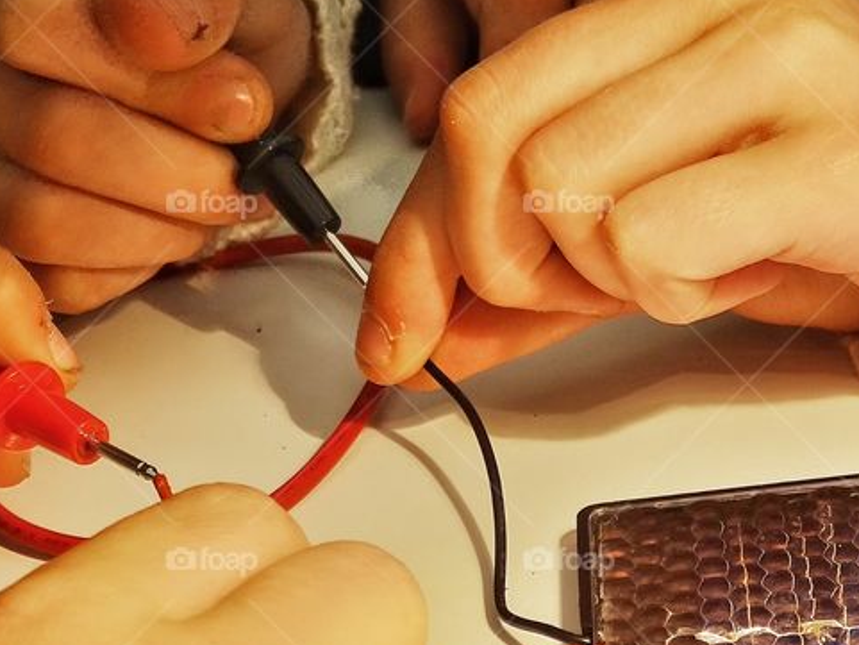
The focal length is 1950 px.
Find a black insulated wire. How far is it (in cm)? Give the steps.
Location: (499, 519)
Endpoints: (431, 361), (538, 633)
Apparent span = sqrt((538 - 431)^2 + (633 - 361)^2) = 292 px
Real span: about 4.4 cm
Distance from the camera = focal length * real span / apparent span = 1950 * 4.4 / 292 = 29.4 cm
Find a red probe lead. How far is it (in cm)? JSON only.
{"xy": [45, 418], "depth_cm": 28.0}
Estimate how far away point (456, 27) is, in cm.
39.2
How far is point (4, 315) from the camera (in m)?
0.278
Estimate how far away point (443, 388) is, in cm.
31.2
